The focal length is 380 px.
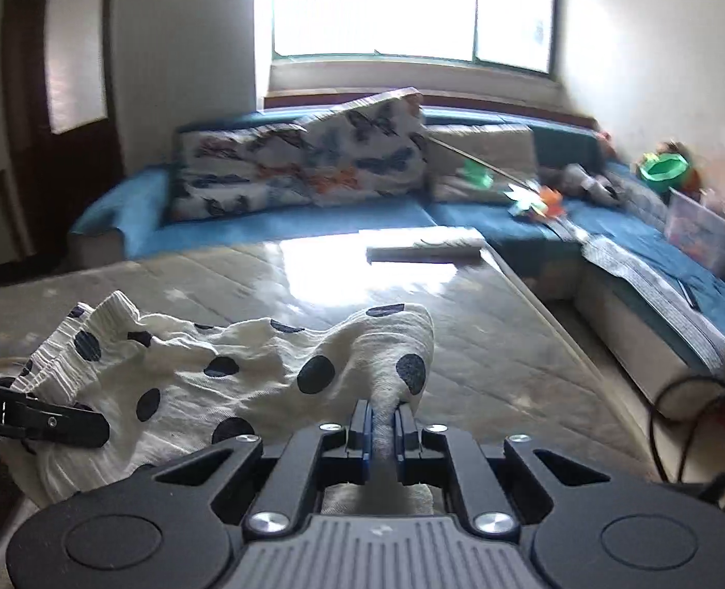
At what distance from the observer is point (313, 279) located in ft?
1.41

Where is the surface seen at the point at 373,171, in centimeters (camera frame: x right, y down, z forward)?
(4.3, -54.1, 163.3)

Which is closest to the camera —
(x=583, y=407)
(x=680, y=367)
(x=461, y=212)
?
(x=583, y=407)

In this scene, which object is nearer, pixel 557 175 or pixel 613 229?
pixel 613 229

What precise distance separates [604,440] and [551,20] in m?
3.18

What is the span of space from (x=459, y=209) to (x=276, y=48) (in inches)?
64.74

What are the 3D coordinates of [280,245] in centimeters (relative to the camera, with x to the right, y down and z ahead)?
(-11.0, -6.6, 50.7)

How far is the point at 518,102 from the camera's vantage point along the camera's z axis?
6.458 feet

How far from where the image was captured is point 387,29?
2.09 metres

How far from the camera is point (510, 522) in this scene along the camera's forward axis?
0.05 metres

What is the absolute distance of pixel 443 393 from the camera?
282mm

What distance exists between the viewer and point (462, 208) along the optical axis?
4.847 feet

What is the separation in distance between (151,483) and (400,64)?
8.366 feet

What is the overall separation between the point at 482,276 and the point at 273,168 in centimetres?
137.3

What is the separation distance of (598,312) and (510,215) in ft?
1.68

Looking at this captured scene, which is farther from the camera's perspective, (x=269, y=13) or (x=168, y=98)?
(x=269, y=13)

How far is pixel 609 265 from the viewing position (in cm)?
113.4

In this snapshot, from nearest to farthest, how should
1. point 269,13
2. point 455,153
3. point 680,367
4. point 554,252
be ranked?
point 680,367, point 554,252, point 455,153, point 269,13

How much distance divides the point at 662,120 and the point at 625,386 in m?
1.43

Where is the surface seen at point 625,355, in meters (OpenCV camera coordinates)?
(0.889, 0.197, 1.071)

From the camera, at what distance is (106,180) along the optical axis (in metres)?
1.83

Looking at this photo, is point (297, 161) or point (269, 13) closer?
point (297, 161)

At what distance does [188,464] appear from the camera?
0.239 ft
